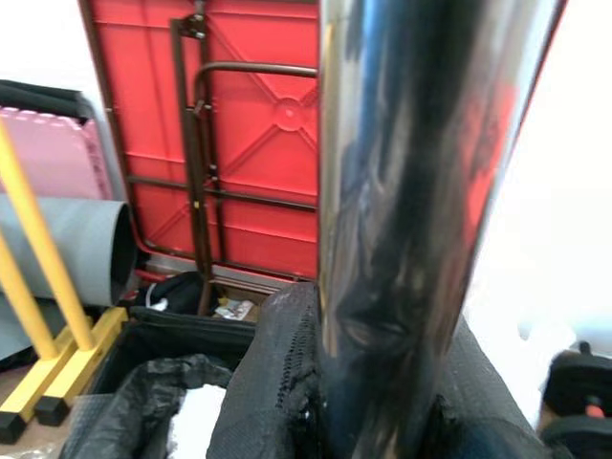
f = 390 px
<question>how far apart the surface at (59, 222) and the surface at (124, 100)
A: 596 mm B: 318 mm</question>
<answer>B</answer>
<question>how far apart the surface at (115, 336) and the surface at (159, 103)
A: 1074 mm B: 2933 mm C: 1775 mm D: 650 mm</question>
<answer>D</answer>
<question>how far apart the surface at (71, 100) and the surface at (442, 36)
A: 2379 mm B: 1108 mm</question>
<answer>B</answer>
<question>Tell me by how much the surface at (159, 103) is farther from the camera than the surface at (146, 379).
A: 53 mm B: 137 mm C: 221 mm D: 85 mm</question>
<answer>B</answer>
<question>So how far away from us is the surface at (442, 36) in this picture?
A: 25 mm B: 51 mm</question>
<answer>B</answer>
